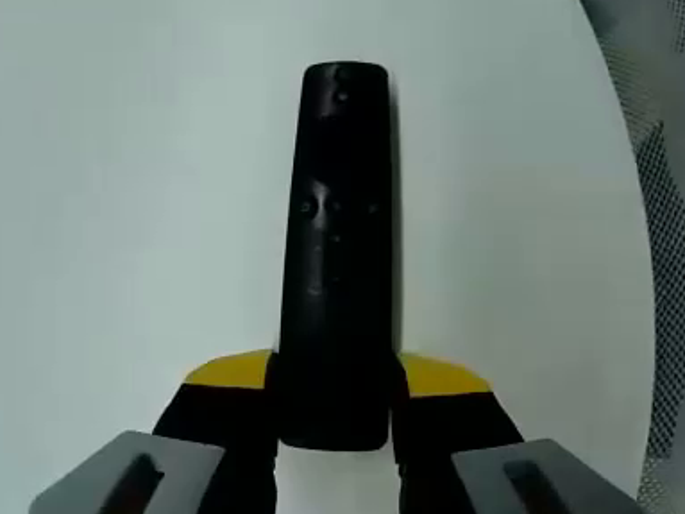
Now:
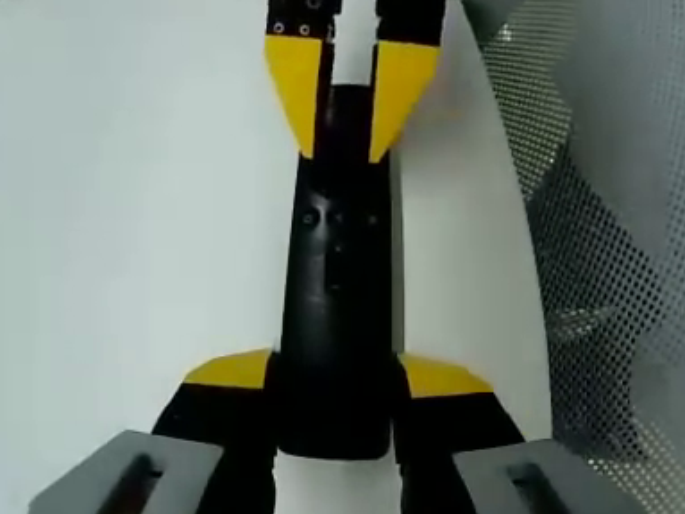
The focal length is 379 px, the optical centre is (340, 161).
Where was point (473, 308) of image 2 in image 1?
[602, 306]
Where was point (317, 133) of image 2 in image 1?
moved
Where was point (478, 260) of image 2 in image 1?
[608, 262]
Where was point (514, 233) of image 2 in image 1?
[633, 238]
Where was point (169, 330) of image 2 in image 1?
hidden
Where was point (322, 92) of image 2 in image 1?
moved
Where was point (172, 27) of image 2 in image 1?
out of view
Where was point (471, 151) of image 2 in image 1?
[602, 156]
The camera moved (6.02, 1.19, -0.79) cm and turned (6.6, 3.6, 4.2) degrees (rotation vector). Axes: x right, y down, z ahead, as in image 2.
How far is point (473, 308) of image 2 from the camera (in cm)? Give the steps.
In image 1: (602, 306)
Lens distortion: too large to triangulate
Depth by eye ≈ 13.7 cm
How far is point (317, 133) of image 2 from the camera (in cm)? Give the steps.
In image 1: it moved, so can't triangulate
Depth by eye ≈ 14.7 cm
